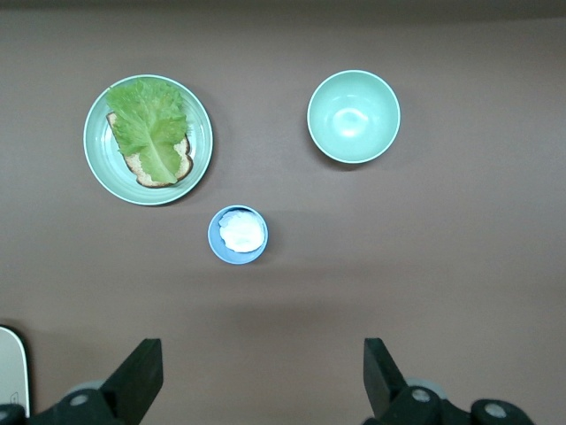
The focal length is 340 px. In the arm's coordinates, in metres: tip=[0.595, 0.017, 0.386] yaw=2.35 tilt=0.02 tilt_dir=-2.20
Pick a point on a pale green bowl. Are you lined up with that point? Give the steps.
Pale green bowl: pixel (355, 111)
Where the gripper would land: (280, 237)
Error right in the picture ≈ 0.121 m
Error up in the picture ≈ 0.197 m
Picture right, in the arm's axes = (cos(yaw), sin(yaw)) = (cos(2.35), sin(2.35)) = (-0.703, 0.711)
Picture up, in the arm's axes = (-sin(yaw), cos(yaw)) = (-0.711, -0.703)
Move = error right × picture right + error up × picture up = 0.121 × (-0.703, 0.711) + 0.197 × (-0.711, -0.703) = (-0.225, -0.052) m
Target = tip + move = (0.595, 0.017) + (-0.225, -0.052) = (0.370, -0.035) m
Distance to move = √((-0.225)² + (-0.052)²) = 0.231 m
Lined up (within 0.02 m)? 0.231 ≥ 0.02, so no
